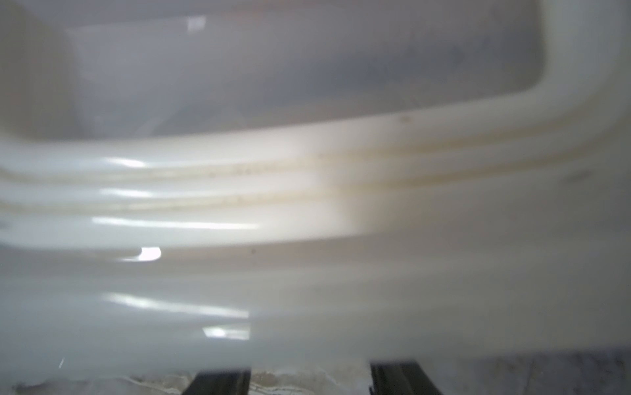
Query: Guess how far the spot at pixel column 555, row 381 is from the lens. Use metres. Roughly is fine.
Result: about 0.14 m
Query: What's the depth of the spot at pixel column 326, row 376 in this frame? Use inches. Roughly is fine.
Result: about 6 in
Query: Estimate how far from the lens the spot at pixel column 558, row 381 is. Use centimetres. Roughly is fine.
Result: about 14 cm
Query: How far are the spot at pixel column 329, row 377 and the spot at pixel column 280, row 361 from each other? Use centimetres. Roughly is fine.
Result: about 4 cm
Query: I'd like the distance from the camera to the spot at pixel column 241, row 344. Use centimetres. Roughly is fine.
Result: about 13 cm
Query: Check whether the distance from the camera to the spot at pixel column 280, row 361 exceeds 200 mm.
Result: no
